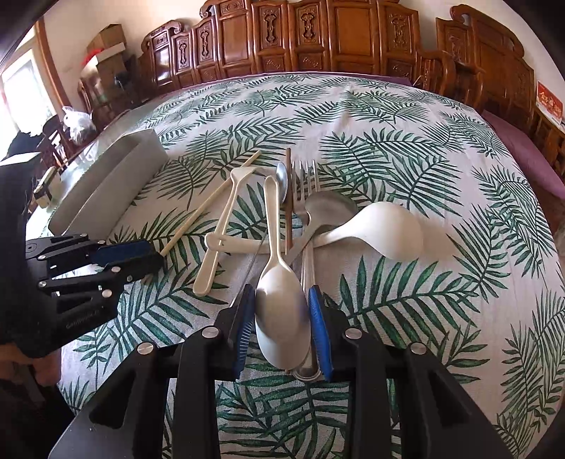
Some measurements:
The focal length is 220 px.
nearer item, the surface at (335, 269) vs the surface at (342, 160) ... The surface at (335, 269)
distance camera to the surface at (356, 275) ... 14.4cm
the surface at (293, 328) observed depth ... 10.9cm
the surface at (344, 389) depth estimate ... 10.2cm
sensor-to-surface at (115, 155) distance ... 27.8cm
the surface at (199, 70) camera depth ... 109.8cm
point-to-point distance the surface at (293, 328)–the surface at (115, 155) ... 39.3cm
straight-line distance the surface at (344, 389) to the surface at (356, 275) ... 7.7cm
